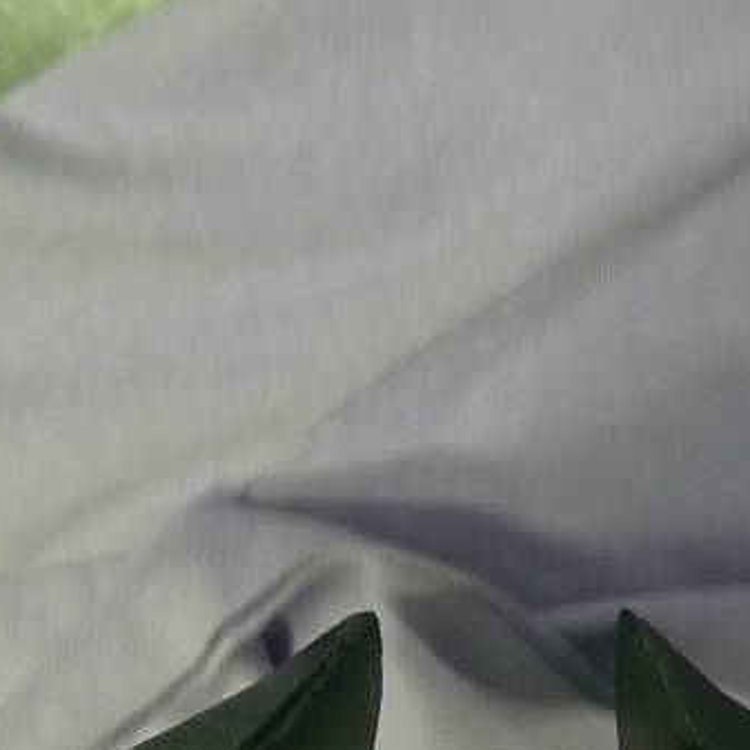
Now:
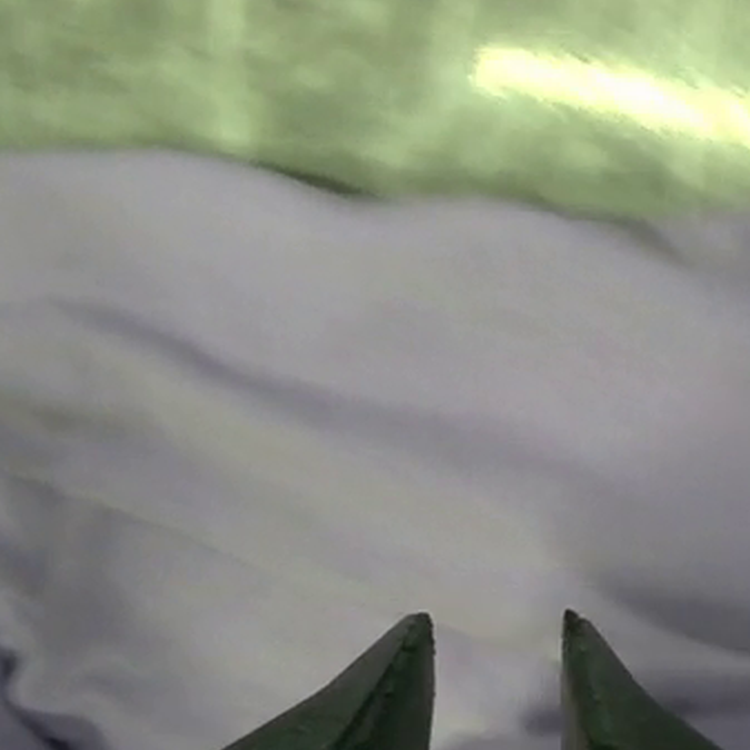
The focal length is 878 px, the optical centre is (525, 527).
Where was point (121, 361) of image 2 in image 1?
out of view
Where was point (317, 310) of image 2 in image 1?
out of view
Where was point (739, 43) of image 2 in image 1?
out of view
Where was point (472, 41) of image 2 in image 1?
out of view
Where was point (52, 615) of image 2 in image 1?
out of view
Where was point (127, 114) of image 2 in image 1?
out of view
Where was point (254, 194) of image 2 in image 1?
out of view
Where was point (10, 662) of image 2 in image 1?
out of view
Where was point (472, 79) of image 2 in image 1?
out of view
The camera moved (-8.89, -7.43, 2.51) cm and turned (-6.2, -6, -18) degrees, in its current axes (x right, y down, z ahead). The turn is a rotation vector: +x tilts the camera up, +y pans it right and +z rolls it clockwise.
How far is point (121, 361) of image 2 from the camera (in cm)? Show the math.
Match in image 1: out of view, so can't triangulate
Depth ≈ 23.7 cm
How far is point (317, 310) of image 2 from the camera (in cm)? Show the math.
Match in image 1: out of view, so can't triangulate
Depth ≈ 19.4 cm
